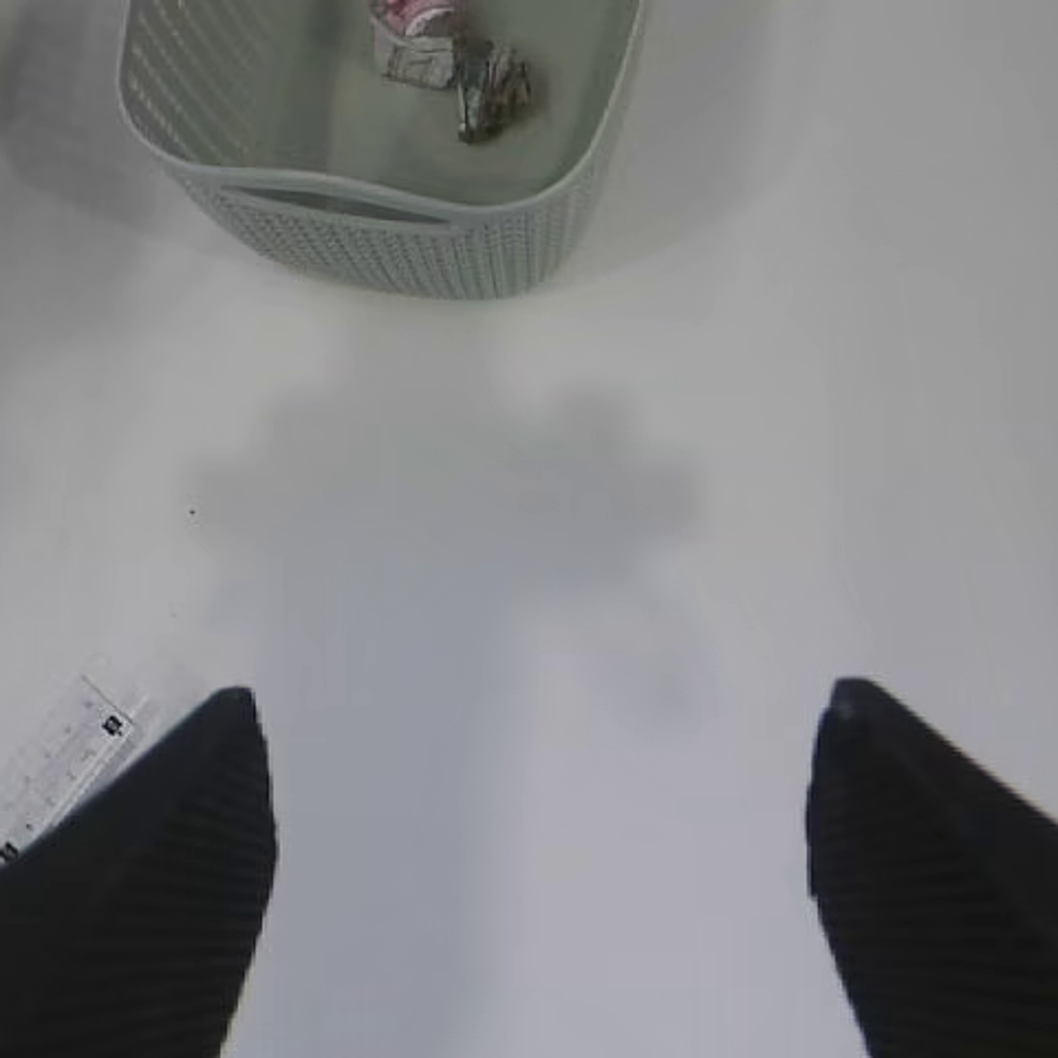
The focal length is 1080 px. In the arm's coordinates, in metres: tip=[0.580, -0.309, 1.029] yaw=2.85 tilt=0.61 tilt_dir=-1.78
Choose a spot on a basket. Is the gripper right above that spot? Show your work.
Basket: pixel (281, 71)
Where the gripper would land: (561, 696)
Error right in the picture: about -0.105 m
Error up in the picture: about 0.238 m
Picture right, in the arm's axes = (cos(yaw), sin(yaw)) = (cos(2.85), sin(2.85)) = (-0.958, 0.287)
Picture up, in the arm's axes = (-sin(yaw), cos(yaw)) = (-0.287, -0.958)
Move = error right * picture right + error up * picture up = -0.105 * (-0.958, 0.287) + 0.238 * (-0.287, -0.958) = (0.032, -0.258) m
Target = tip + move = (0.580, -0.309) + (0.032, -0.258) = (0.612, -0.567) m
Length of the move = sqrt(0.032^2 + (-0.258)^2) = 0.260 m
Lined up (within 0.02 m)? 0.260 >= 0.02, so no
